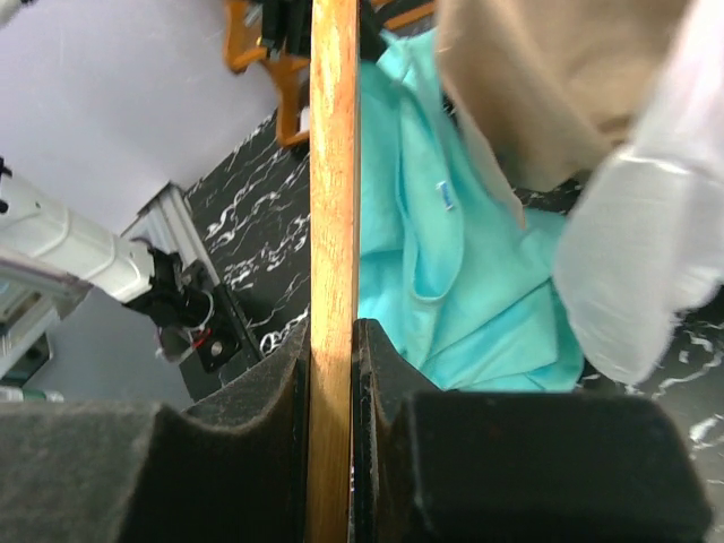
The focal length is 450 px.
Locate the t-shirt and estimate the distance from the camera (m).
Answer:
(453, 260), 0.395 m

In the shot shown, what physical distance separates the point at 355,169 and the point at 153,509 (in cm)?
8.9

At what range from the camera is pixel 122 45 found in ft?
2.18

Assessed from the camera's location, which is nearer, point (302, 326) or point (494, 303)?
point (302, 326)

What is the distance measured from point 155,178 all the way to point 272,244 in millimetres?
322

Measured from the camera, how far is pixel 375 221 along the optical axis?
414mm

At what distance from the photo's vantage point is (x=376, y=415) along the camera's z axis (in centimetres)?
6.6

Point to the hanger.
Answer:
(334, 136)

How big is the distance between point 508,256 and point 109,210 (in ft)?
2.46

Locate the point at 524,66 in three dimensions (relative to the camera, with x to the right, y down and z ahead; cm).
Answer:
(8.8, -11.4, 24.0)

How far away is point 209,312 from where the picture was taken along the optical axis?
67.5 cm

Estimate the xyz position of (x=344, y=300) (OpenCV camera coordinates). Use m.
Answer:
(-0.005, 0.006, 0.111)

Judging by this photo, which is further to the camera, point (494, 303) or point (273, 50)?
point (494, 303)

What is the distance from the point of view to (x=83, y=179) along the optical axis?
775 mm

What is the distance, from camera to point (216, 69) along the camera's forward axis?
2.472 feet

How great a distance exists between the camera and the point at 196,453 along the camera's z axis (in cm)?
3.7

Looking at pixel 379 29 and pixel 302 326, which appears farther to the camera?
pixel 379 29

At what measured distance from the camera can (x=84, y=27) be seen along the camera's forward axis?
0.63m

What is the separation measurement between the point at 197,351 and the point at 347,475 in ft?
2.05
